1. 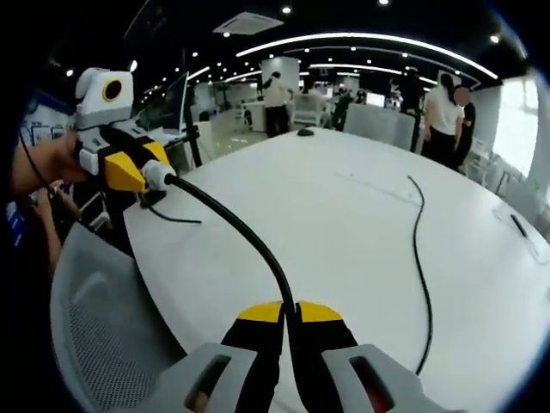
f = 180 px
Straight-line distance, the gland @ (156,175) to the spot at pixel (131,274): 296mm.
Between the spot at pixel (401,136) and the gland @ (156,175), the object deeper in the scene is the spot at pixel (401,136).
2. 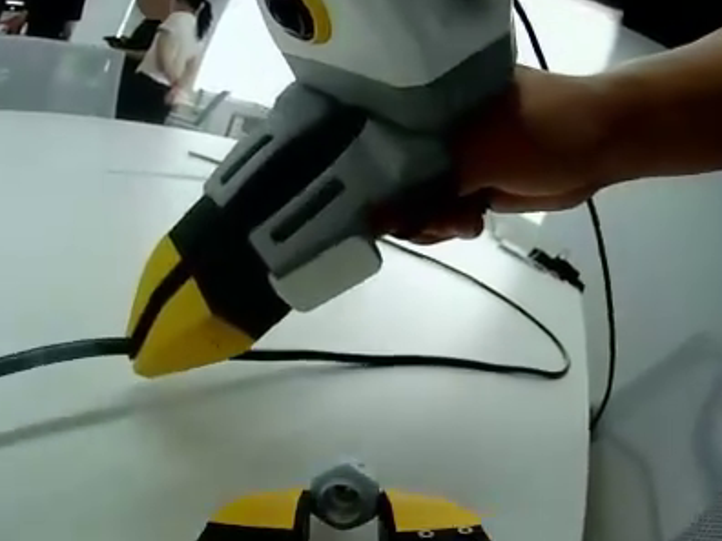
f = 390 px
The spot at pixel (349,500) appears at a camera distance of 108mm.
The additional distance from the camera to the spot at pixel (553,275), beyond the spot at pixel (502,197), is 1337mm.
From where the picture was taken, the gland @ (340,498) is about 108mm away.
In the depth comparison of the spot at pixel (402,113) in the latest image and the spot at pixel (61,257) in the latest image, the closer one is the spot at pixel (402,113) in the latest image.
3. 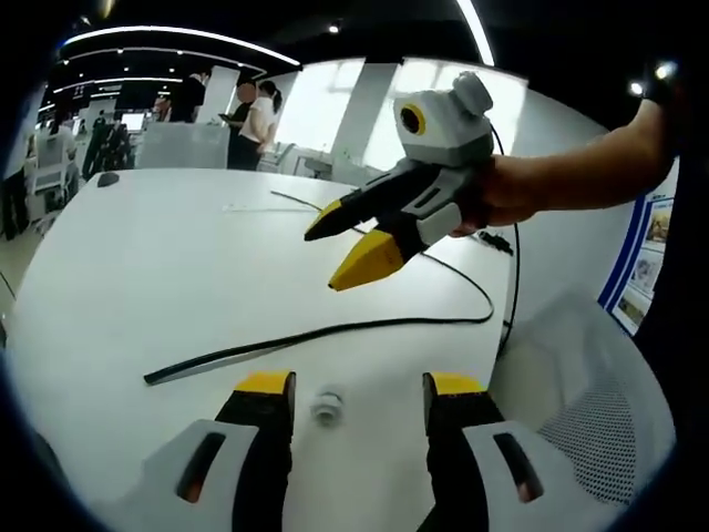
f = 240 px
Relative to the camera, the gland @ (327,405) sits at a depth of 157mm.
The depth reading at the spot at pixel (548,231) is 1757mm.
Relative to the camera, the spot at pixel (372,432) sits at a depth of 156mm.
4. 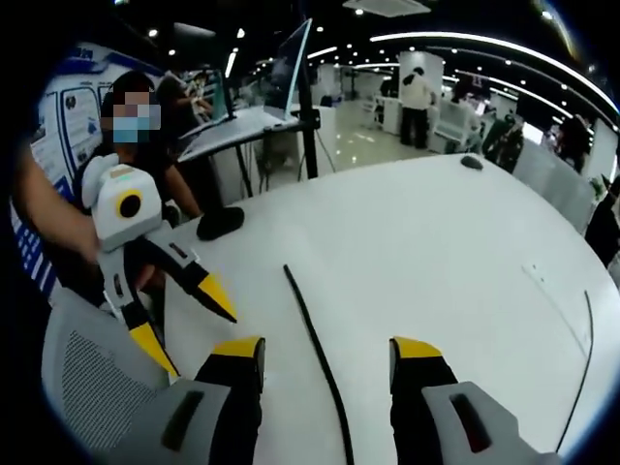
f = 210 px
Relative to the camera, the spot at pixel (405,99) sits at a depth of 2480mm.
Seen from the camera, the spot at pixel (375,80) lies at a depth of 3907mm.
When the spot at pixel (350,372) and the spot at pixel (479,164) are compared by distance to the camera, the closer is the spot at pixel (350,372).
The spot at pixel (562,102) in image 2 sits 116mm from the camera.
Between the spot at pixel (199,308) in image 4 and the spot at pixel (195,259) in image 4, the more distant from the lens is the spot at pixel (199,308) in image 4.
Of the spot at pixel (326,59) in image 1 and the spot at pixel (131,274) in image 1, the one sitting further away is the spot at pixel (326,59) in image 1.
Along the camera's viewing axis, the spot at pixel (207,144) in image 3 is 812mm out.
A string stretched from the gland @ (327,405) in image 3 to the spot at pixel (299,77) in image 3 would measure 5454mm.
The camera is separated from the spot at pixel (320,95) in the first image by 2521mm.
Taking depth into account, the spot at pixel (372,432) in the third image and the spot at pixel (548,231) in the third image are 2523mm apart.
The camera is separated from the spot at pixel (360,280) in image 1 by 256mm.
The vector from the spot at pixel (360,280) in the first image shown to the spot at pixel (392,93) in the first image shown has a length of 3575mm.
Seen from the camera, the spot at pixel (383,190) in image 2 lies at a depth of 109mm.
